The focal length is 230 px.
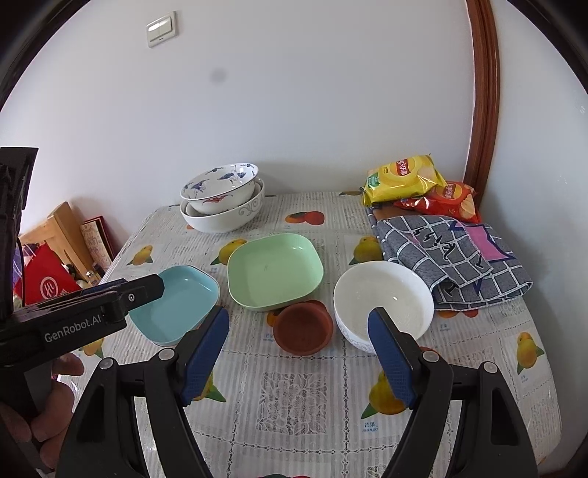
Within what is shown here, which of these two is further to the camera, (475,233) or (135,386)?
(475,233)

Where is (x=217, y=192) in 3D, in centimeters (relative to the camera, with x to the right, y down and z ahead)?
(-20.4, -14.5, 52.8)

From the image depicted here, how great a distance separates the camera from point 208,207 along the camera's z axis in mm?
416

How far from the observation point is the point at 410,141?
48.7 cm

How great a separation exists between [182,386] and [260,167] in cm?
55.8

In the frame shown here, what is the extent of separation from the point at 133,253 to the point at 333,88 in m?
0.622

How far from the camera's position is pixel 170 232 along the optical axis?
1.637 feet

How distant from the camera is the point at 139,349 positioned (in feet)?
0.885

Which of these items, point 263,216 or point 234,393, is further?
point 263,216

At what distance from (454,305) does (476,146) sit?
19.11 inches

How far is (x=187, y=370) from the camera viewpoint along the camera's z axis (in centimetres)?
6.8

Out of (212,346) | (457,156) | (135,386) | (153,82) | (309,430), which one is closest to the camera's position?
(135,386)

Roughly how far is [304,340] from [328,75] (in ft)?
1.748

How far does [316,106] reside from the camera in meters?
0.452

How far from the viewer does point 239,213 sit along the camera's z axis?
0.418 m

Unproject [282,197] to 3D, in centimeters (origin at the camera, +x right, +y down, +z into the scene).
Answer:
(-4.1, -13.6, 56.7)

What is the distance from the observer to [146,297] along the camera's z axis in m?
0.129

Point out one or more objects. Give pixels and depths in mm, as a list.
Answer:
- table (294, 396): 223 mm
